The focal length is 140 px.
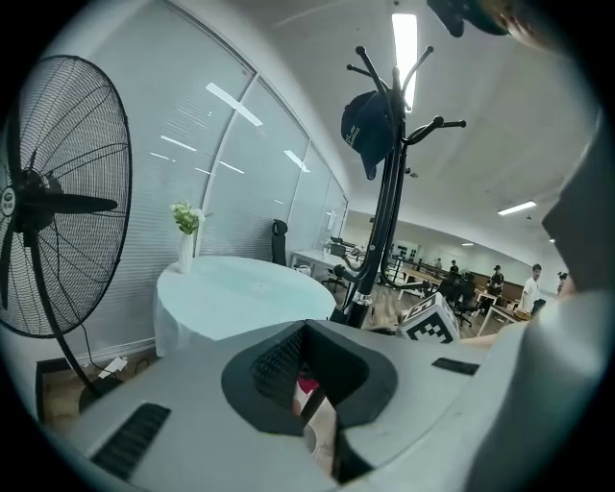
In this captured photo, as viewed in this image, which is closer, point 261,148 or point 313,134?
point 261,148

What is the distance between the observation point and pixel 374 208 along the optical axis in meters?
3.84

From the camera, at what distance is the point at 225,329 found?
398mm

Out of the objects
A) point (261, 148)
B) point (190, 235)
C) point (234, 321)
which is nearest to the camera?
point (234, 321)

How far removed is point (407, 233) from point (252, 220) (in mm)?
4277

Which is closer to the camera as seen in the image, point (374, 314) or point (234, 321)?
point (234, 321)

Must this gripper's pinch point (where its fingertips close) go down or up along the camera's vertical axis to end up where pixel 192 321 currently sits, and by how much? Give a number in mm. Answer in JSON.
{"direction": "down", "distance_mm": 193}

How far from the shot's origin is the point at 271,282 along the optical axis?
88.5 cm

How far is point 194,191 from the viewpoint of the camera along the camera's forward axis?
82.4 cm

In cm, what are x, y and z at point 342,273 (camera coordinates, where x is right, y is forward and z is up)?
(5.7, 23.4, -4.5)

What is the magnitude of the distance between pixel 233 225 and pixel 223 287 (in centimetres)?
72.5

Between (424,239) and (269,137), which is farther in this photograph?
(424,239)

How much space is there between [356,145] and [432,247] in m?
4.81

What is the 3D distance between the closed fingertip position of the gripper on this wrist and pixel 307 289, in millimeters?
847

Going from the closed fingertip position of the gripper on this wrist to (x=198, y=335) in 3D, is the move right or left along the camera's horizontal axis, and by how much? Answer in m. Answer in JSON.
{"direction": "left", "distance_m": 0.340}

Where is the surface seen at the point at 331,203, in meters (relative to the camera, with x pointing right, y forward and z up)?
(0.505, 3.093, 0.948)

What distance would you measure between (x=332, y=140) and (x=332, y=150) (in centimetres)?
19.3

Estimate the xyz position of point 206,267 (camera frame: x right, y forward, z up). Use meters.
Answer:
(-0.645, 0.802, -0.136)

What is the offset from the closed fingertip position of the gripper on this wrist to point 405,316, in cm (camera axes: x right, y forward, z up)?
(15.6, 9.4, -6.6)

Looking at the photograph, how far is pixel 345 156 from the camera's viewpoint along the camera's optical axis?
9.419 feet

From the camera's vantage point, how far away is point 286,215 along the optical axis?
185.6 centimetres

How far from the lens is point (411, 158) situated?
269.1 cm

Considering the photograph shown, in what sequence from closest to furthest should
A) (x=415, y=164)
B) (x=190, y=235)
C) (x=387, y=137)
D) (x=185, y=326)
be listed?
(x=387, y=137) < (x=185, y=326) < (x=190, y=235) < (x=415, y=164)

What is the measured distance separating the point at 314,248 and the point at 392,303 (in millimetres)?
2255

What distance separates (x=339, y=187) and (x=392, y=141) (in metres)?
3.38

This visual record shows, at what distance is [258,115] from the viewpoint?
3.358 feet

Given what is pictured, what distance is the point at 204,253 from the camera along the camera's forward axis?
1.01 metres
